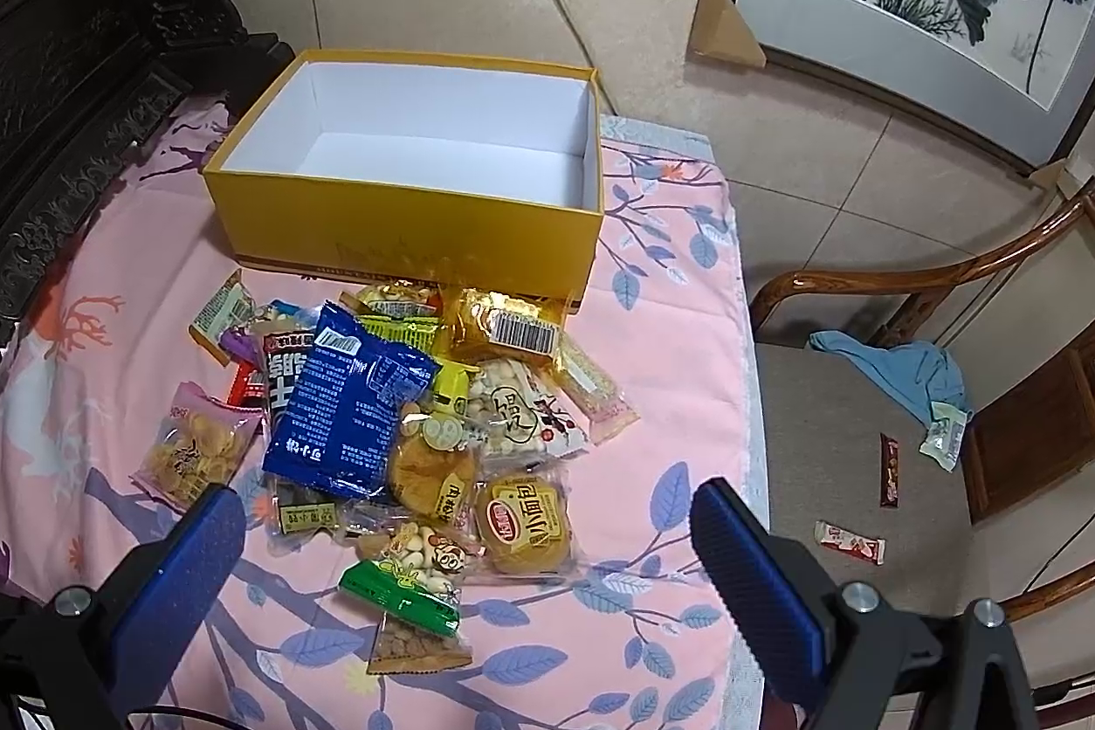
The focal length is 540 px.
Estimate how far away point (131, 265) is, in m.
0.489
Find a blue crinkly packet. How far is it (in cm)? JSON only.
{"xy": [332, 440], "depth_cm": 33.1}
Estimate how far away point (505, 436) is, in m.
0.352
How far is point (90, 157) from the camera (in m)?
0.470
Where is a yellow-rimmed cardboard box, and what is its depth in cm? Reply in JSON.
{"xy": [370, 164], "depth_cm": 56.9}
